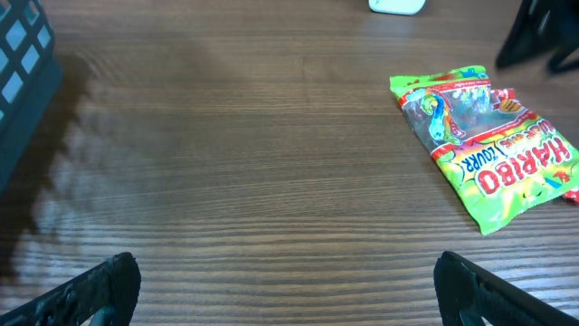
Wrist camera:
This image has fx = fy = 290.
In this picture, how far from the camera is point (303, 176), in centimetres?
Point (303, 176) sits about 27.6 cm away.
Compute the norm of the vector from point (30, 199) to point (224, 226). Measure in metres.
That's roughly 0.160 m.
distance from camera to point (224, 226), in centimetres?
Estimated at 24.0 cm.
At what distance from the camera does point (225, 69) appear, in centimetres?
35.1 cm from the camera.
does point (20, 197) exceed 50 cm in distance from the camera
No.
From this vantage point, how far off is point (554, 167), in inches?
About 11.2 in from the camera.
